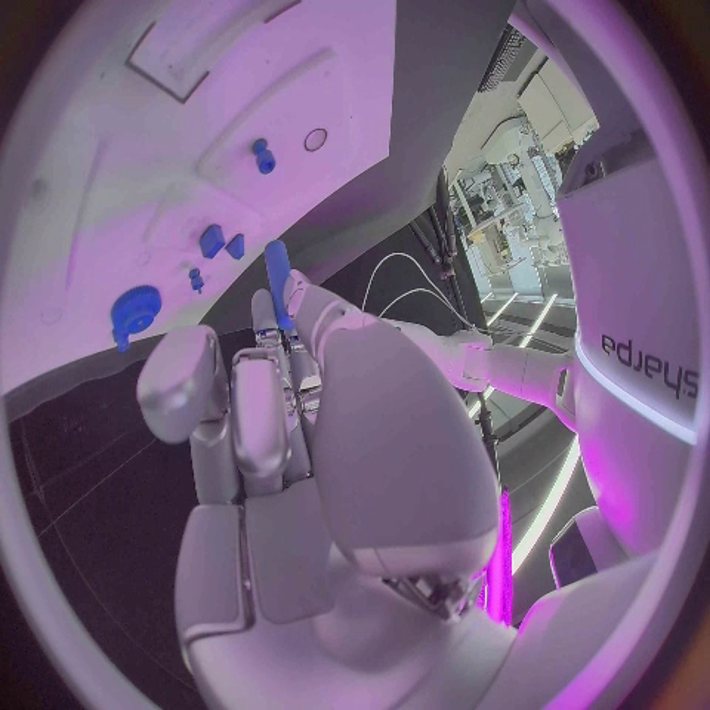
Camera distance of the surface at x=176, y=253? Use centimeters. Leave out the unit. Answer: 14.1
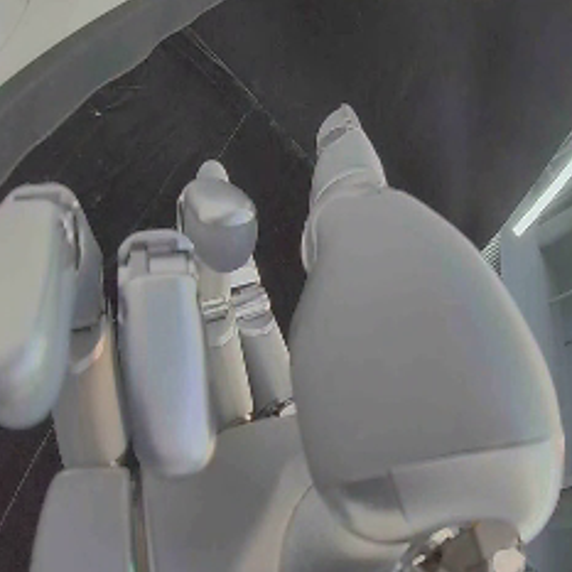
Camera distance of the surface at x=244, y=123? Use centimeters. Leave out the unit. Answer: 93.0
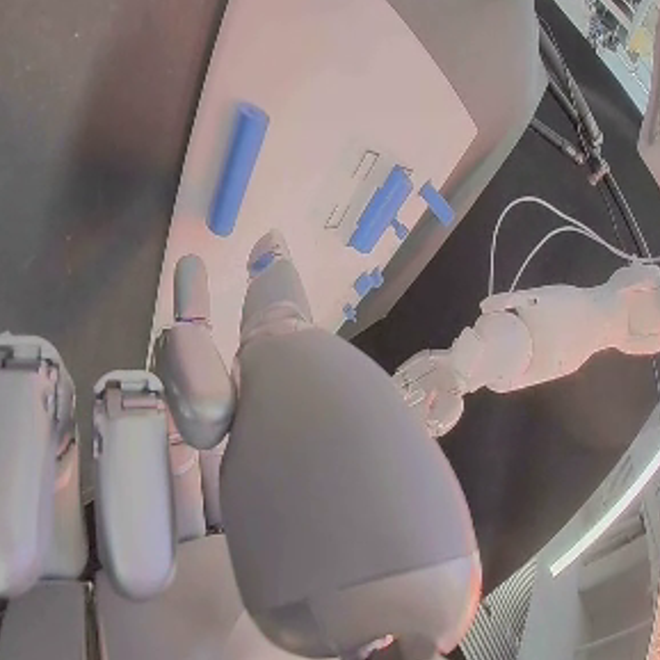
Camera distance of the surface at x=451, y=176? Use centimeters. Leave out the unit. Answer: 42.2
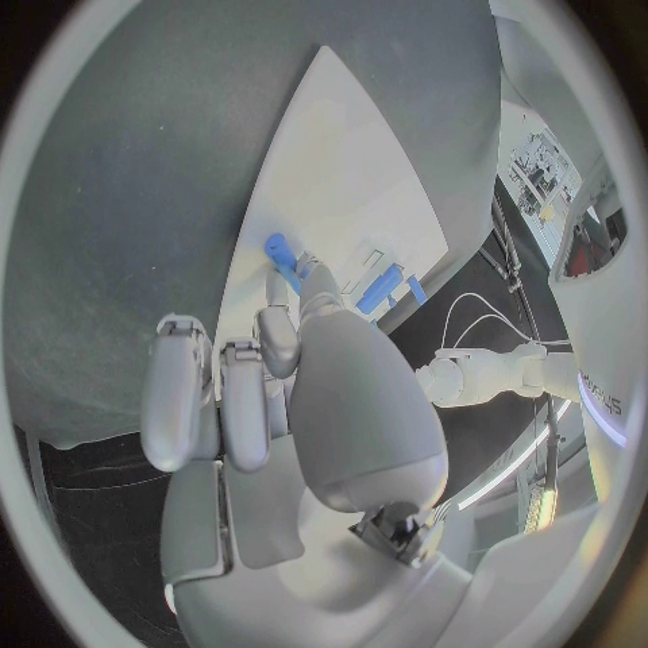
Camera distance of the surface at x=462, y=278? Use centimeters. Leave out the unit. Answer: 59.6
